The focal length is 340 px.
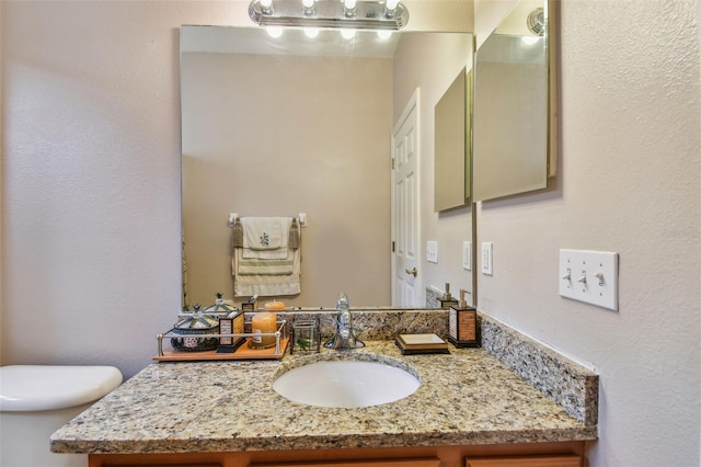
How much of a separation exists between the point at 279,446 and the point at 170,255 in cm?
85

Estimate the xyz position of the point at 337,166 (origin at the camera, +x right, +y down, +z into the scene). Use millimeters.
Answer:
(-48, -257, 1307)

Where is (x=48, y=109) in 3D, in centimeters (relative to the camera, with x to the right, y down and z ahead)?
(-106, -44, 120)

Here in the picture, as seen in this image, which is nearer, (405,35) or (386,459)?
(386,459)

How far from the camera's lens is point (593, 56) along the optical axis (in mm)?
681

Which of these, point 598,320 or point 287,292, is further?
point 287,292

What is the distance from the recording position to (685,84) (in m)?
0.51

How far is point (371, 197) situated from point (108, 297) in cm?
102

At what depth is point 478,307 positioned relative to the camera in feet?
3.96

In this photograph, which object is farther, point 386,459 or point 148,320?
point 148,320

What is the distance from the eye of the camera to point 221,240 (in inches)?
49.9

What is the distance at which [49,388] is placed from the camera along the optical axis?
3.35 feet

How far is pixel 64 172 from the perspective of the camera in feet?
3.94

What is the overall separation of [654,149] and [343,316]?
89 centimetres

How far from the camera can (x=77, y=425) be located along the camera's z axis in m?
0.68

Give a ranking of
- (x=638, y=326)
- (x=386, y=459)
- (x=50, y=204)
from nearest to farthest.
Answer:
(x=638, y=326) → (x=386, y=459) → (x=50, y=204)

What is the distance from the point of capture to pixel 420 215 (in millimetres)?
1373

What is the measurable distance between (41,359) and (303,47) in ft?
4.80

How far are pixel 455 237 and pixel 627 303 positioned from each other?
2.32ft

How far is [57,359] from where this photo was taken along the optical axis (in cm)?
121

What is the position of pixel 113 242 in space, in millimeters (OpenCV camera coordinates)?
(-843, 33, 1218)

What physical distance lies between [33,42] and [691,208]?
1869 millimetres

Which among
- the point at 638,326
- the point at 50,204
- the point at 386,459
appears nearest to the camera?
the point at 638,326
